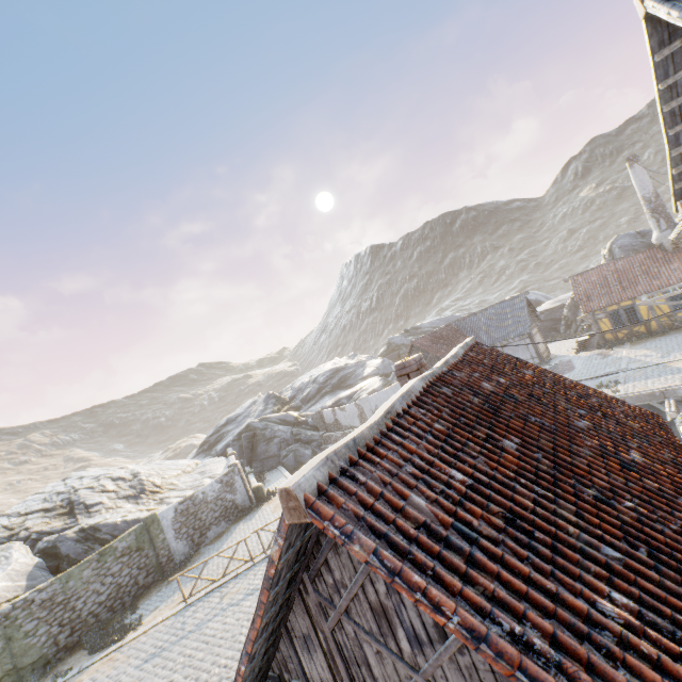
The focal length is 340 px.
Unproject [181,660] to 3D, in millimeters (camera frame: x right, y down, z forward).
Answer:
(-5114, 10244, 10945)

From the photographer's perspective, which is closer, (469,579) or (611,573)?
(469,579)

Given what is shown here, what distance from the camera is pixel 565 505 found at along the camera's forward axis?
3.75m

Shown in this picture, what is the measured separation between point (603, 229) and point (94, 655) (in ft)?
325

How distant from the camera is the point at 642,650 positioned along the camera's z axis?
8.04ft

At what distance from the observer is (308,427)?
3447cm

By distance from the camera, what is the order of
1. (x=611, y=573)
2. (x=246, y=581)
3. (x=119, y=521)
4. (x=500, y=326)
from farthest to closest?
(x=500, y=326), (x=119, y=521), (x=246, y=581), (x=611, y=573)

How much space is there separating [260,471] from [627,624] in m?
31.9

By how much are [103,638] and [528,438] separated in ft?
60.5

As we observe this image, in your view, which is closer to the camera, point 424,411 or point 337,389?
point 424,411

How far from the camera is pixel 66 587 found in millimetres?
14945

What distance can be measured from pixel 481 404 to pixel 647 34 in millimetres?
6083

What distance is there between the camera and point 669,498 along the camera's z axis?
4.46 metres

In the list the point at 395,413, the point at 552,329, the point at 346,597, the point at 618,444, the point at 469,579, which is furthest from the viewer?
the point at 552,329

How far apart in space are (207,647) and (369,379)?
31232 millimetres

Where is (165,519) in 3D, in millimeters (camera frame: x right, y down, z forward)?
(-9671, 9847, 18812)

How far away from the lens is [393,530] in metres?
2.90

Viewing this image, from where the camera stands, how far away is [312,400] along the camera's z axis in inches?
1660

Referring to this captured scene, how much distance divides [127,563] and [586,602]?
2087cm

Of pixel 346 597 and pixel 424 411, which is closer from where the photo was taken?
pixel 346 597

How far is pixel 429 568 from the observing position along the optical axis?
2.61 m

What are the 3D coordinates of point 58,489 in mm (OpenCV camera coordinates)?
(-21339, 11212, 25719)

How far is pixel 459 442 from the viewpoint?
4418 mm
